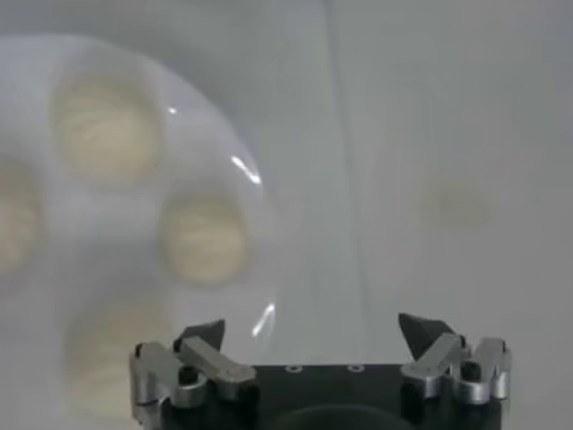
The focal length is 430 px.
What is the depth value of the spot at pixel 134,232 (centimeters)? Depth: 34.8 centimeters.
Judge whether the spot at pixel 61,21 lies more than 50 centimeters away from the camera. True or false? False.
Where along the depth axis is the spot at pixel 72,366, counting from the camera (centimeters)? Roughly 29.3 centimeters.
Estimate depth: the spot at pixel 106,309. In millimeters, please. I'd estimate 319 millimeters.
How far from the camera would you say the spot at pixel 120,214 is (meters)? It's 0.343 meters away.
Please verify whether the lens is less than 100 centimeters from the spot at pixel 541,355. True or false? True.
